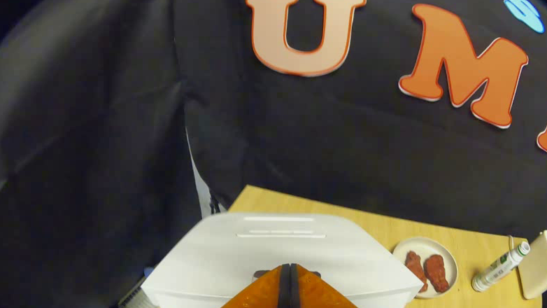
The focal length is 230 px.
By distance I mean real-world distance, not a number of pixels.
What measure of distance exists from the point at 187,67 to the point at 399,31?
2.263 feet

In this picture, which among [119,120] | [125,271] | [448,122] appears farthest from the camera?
[125,271]

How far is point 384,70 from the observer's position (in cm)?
47.0

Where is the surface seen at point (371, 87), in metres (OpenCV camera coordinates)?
(0.244, -0.198, 0.508)

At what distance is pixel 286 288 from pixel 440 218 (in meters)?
0.747

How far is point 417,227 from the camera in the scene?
52.4cm

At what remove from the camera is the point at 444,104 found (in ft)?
1.420

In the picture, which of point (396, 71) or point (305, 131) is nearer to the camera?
point (396, 71)

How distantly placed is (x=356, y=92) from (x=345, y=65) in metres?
0.084

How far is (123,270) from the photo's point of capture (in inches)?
24.25

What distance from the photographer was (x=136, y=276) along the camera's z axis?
26.94 inches

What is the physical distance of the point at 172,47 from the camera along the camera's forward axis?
0.669m

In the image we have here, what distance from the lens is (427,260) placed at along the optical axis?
15.59 inches

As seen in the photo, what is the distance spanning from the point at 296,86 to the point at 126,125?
53.5cm

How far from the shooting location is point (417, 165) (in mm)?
541

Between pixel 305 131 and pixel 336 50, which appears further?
pixel 305 131

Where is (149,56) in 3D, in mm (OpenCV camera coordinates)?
(-414, -380, 597)
